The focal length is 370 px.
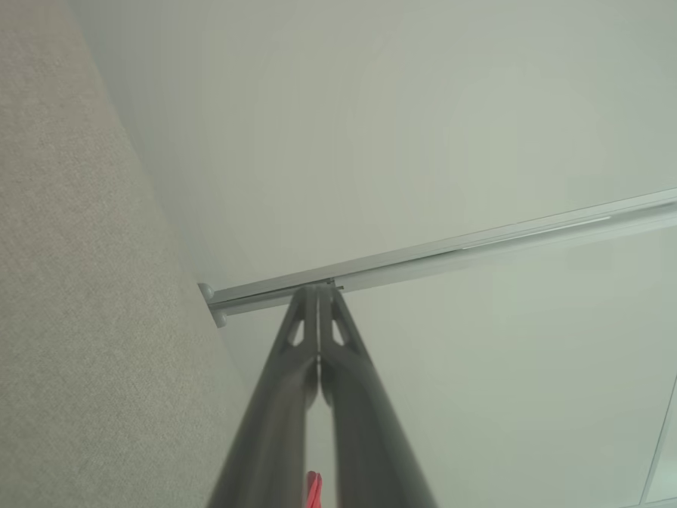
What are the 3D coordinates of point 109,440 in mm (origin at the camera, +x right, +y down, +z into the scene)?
(-134, 109, 202)

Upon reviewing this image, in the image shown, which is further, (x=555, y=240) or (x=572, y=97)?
(x=555, y=240)

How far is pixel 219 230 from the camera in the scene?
0.660 metres

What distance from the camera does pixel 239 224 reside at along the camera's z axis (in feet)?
2.168

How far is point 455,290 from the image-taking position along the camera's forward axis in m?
0.770

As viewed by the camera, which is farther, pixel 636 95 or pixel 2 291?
pixel 636 95

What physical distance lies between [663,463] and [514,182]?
1.024 m

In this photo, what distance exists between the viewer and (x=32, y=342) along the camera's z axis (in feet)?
0.561

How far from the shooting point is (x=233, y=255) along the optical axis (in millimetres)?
683

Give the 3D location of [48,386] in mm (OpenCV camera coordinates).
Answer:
(-147, 67, 174)

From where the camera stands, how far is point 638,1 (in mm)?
581

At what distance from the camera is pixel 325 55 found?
0.570 meters

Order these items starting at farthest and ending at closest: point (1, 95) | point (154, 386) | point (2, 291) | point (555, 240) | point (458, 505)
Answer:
1. point (458, 505)
2. point (555, 240)
3. point (154, 386)
4. point (1, 95)
5. point (2, 291)

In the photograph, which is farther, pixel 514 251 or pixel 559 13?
pixel 514 251

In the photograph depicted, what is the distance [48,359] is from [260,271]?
52.7 cm

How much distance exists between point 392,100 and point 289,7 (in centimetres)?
20.5

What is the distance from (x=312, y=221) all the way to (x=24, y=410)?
0.542 meters

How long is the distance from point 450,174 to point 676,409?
3.014 feet

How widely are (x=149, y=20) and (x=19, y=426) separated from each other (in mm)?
572

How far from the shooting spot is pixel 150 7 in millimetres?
518

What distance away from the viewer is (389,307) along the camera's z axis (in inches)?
30.34

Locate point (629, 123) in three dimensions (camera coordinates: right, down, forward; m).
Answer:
(0.512, -0.230, 0.658)

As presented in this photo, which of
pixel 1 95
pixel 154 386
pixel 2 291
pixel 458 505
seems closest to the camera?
pixel 2 291
